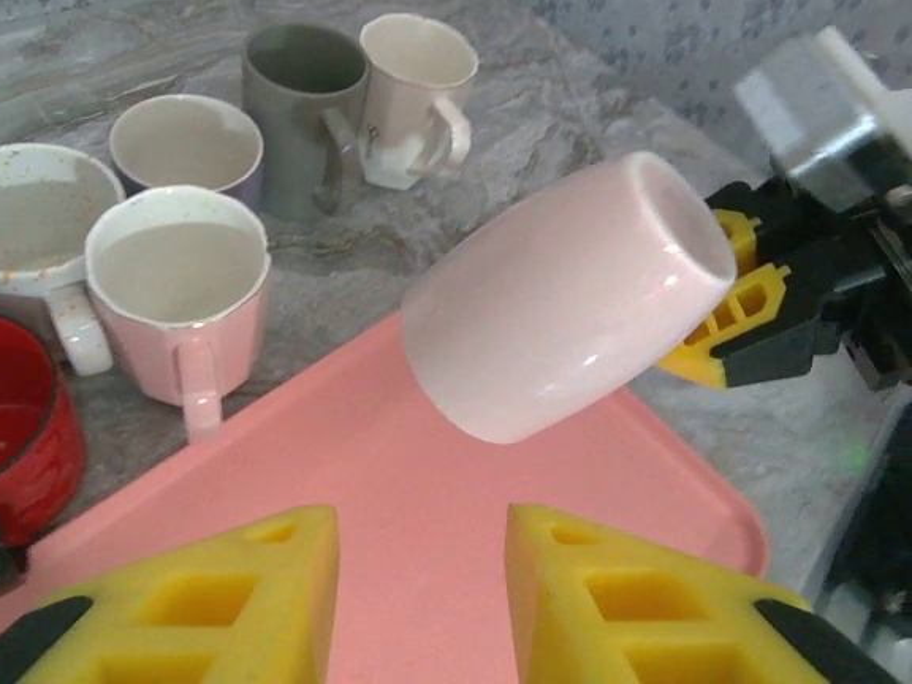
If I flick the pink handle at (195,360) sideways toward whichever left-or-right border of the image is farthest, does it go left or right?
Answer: Right.
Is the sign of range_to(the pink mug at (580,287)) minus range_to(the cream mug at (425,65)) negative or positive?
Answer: Negative.
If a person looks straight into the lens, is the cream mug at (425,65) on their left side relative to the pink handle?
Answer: Yes.
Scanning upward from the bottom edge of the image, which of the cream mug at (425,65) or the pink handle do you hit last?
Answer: The cream mug.
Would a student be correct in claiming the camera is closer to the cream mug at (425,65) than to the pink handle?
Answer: No.
